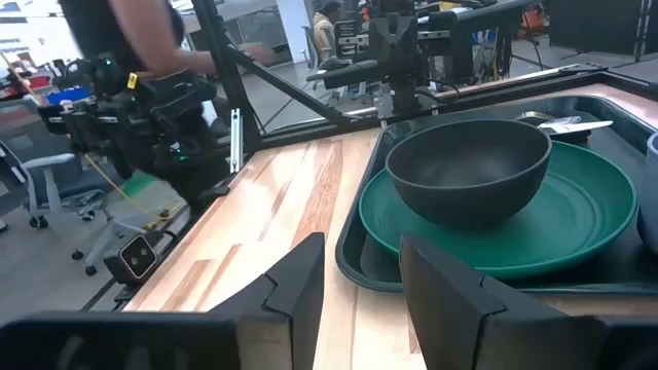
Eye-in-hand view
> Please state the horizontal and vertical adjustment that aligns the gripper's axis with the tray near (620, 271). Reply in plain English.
You'd move 0.215 m to the right and 0.096 m down.
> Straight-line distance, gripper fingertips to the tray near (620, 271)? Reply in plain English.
roughly 0.265 m
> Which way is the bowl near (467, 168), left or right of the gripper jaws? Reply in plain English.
That's right.
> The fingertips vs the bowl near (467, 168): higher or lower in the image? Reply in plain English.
The fingertips are lower in the image.
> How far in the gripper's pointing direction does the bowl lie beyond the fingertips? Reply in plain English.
0.311 m more.
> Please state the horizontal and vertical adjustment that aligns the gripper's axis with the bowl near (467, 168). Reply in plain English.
To center the bowl near (467, 168) on the tool axis, the gripper moves 0.164 m to the right and 0.071 m down.
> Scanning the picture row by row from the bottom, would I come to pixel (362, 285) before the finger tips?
Yes.
